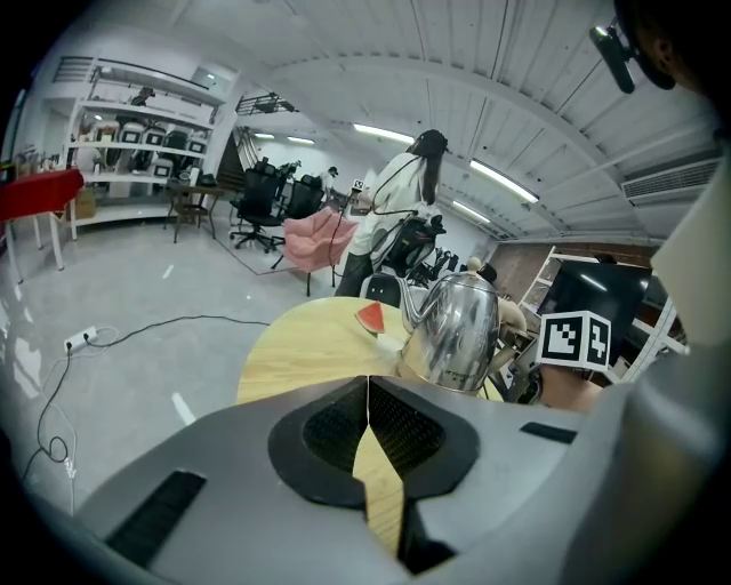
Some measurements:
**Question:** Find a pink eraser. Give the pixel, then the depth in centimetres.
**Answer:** not found

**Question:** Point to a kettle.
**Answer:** <464, 331>

